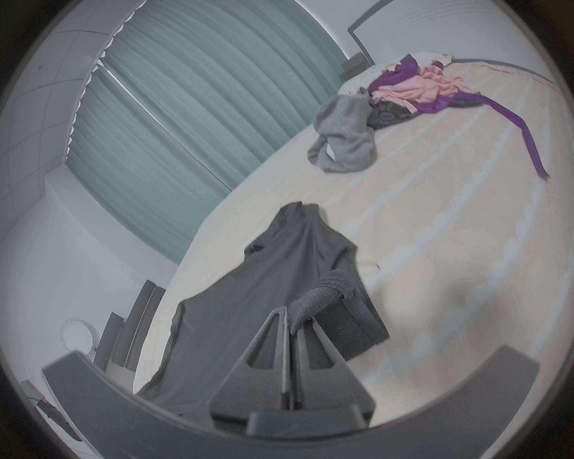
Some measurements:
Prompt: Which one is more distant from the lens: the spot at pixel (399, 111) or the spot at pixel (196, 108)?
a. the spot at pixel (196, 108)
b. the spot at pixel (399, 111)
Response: a. the spot at pixel (196, 108)

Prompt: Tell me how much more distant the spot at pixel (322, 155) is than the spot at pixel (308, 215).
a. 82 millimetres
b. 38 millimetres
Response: a. 82 millimetres

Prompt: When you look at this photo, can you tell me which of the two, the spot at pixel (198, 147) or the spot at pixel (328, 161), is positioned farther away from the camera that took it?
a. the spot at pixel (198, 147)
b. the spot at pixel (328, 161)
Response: a. the spot at pixel (198, 147)

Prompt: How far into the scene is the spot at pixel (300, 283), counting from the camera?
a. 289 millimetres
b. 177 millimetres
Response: b. 177 millimetres

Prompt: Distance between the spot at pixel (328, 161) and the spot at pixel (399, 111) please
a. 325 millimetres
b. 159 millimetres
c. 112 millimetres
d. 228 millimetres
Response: d. 228 millimetres

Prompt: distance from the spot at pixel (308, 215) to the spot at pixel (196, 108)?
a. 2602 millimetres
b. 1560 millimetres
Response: b. 1560 millimetres

